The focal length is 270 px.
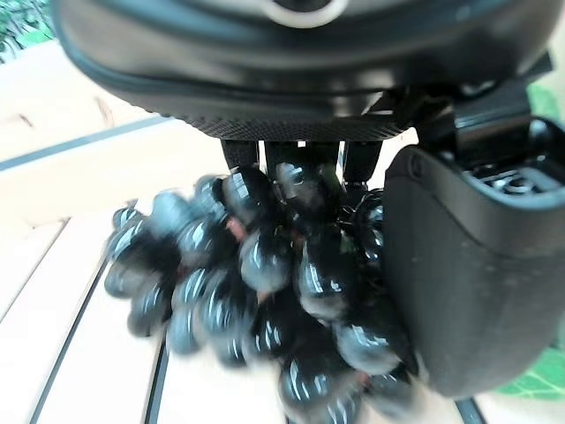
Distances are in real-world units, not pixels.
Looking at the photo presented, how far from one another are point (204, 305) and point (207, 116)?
62 millimetres

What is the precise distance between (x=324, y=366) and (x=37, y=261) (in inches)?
10.61

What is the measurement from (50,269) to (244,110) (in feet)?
0.828

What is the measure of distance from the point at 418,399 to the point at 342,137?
95mm

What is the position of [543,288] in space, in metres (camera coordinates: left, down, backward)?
(-0.049, 0.013, -0.053)

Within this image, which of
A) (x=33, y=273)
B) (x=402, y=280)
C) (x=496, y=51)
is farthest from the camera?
(x=33, y=273)

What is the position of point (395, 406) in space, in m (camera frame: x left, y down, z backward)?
(-0.035, 0.066, -0.095)

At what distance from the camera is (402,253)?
75 mm

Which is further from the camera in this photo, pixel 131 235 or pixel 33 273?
pixel 33 273

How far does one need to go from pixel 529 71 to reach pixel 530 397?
125 millimetres

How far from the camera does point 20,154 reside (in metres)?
0.233

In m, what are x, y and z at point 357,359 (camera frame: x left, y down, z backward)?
(-0.019, 0.042, -0.082)

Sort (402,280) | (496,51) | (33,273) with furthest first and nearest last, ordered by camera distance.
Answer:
(33,273) → (402,280) → (496,51)

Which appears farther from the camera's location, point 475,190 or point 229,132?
point 229,132

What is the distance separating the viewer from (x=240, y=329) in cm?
9.0

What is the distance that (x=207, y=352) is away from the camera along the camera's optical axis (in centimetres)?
14.3

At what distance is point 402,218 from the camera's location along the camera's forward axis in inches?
2.82

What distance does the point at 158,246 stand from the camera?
0.105 m

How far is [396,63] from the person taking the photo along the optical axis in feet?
0.158

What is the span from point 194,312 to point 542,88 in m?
0.169

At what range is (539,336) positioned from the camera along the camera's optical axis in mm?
61

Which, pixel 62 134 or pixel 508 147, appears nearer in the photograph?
pixel 508 147

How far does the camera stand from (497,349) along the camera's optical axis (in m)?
0.062
